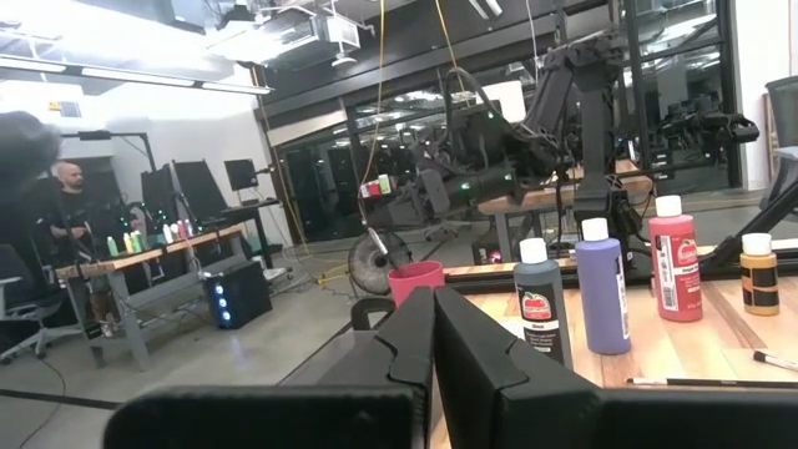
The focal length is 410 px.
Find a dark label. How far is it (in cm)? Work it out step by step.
Pixel: (536, 294)
Endpoints: (523, 326), (558, 321)
Apparent span = √((558 − 523)² + (326 − 321)²) = 35 px
Real span ≈ 3.7 cm
Distance = focal length × real span ÷ apparent span = 410 × 3.7 ÷ 35 = 43.3 cm
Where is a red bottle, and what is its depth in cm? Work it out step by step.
Pixel: (675, 250)
Endpoints: (669, 195), (681, 321)
Apparent span = √((681 − 669)² + (321 − 195)²) = 127 px
Real span ≈ 16.3 cm
Distance = focal length × real span ÷ apparent span = 410 × 16.3 ÷ 127 = 52.6 cm
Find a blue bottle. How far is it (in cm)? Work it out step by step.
Pixel: (600, 257)
Endpoints: (595, 218), (608, 353)
Apparent span = √((608 − 595)² + (353 − 218)²) = 136 px
Real span ≈ 16.5 cm
Distance = focal length × real span ÷ apparent span = 410 × 16.5 ÷ 136 = 49.7 cm
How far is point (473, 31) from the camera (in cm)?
444.2
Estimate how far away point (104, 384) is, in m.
2.841
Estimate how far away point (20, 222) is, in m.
3.818
